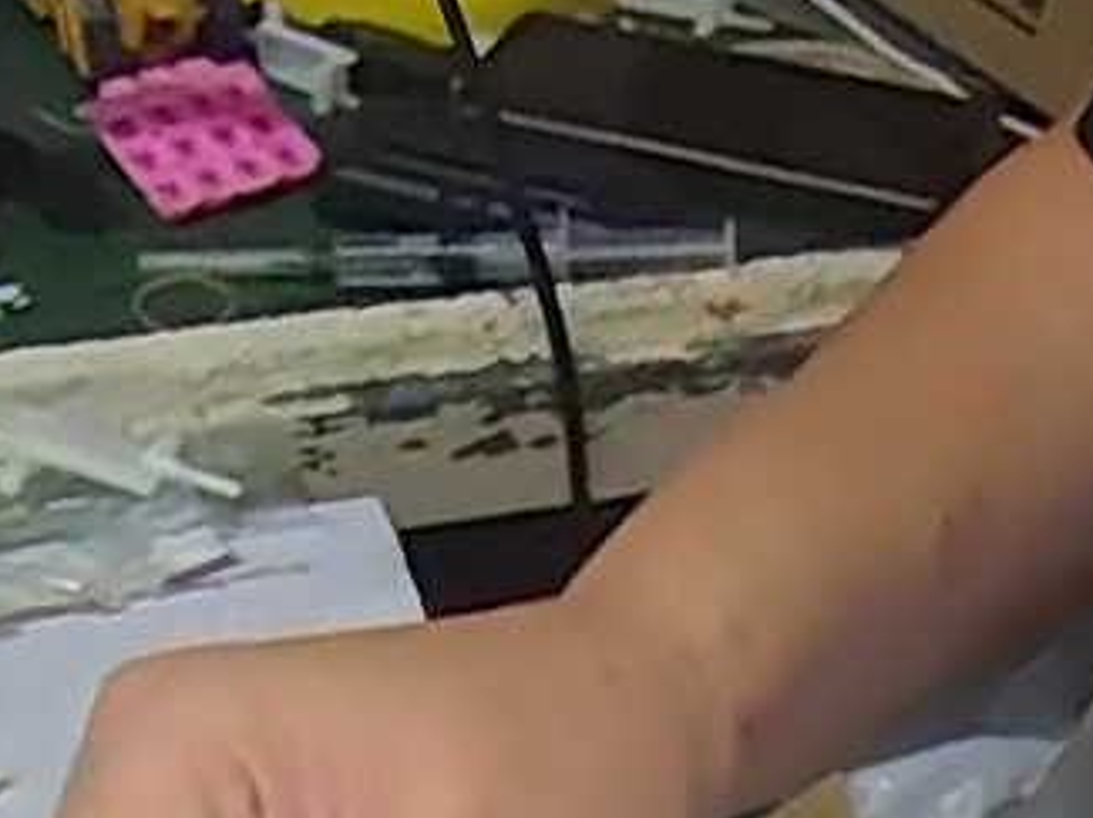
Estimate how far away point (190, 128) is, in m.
0.607
